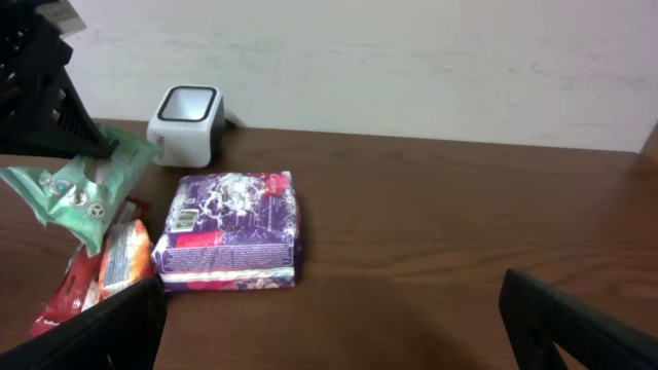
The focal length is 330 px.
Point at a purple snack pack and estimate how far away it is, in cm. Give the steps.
Pixel: (227, 247)
Edges: (162, 232), (298, 230)
Size in the image = √((298 - 162)² + (232 - 230)²) = 136 px
Physical size ≈ 11.2 cm
Depth = focal length × physical size / size in the image = 330 × 11.2 / 136 = 27.2 cm
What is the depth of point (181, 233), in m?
0.27
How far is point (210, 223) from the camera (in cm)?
28.4
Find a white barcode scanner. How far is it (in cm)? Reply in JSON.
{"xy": [186, 124], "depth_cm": 45.5}
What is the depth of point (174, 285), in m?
0.28
